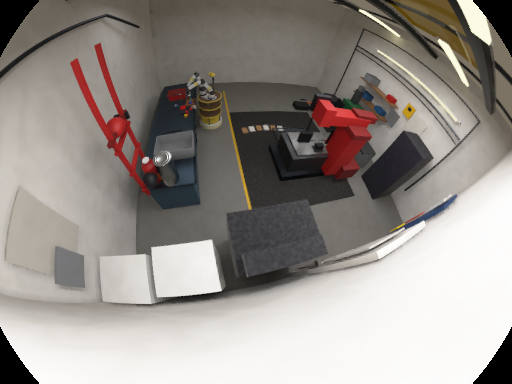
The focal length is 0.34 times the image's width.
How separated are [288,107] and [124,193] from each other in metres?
5.222

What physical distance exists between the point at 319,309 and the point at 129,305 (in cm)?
193.8

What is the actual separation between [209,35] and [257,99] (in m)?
2.826

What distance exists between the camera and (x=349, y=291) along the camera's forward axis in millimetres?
579

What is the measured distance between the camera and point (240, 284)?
2647 mm

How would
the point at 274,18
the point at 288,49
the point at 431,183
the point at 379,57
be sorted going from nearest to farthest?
the point at 431,183, the point at 379,57, the point at 274,18, the point at 288,49

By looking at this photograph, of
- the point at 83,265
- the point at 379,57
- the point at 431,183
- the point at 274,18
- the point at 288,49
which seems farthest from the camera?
the point at 288,49

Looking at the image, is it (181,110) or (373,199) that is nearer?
(181,110)

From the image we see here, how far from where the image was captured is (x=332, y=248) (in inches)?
124.20

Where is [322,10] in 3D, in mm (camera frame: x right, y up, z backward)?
(2288, 6243, -3313)

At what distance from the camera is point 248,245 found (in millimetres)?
1733

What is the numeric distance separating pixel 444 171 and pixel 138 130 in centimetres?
725.3

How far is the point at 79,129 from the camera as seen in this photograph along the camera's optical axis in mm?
1265

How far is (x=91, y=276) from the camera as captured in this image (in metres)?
1.213

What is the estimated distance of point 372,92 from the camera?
154.05 inches

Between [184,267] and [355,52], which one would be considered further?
[355,52]

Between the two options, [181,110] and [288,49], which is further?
[288,49]

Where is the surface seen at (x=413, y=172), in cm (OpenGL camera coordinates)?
(370.9, 45.9, -290.4)

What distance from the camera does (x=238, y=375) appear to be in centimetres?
19.0

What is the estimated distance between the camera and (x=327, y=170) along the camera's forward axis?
11.761 feet

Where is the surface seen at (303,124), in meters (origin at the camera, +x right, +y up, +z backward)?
(1.436, 2.040, -4.871)

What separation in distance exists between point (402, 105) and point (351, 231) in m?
3.659

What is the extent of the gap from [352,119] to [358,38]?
4.280 m
